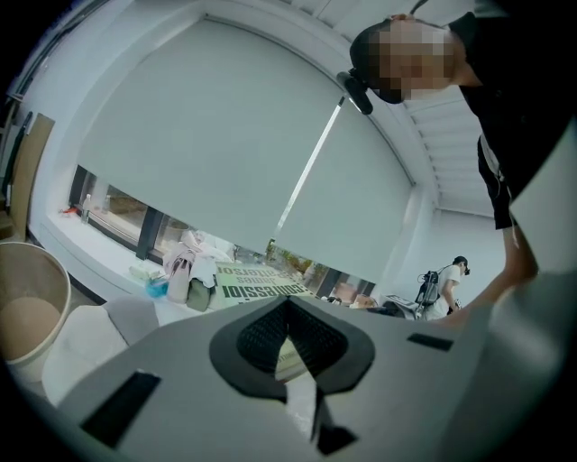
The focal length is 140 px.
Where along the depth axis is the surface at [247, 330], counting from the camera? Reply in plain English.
The depth of the surface at [247, 330] is 6.1 cm.
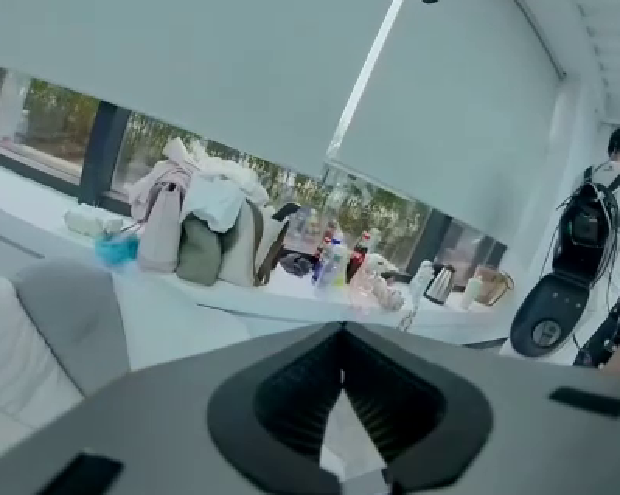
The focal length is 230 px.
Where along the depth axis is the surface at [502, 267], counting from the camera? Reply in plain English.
The depth of the surface at [502, 267] is 158.2 cm.
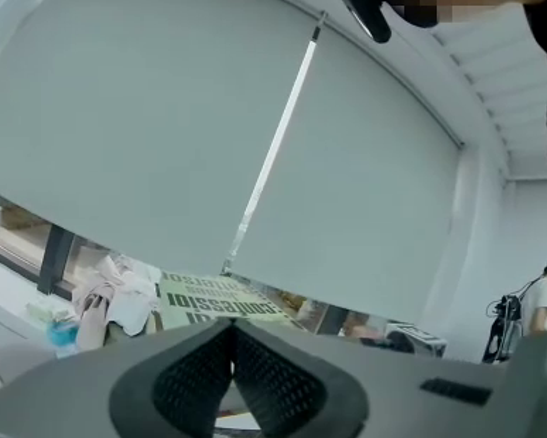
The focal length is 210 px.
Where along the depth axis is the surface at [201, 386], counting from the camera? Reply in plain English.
The depth of the surface at [201, 386] is 7.5 cm.
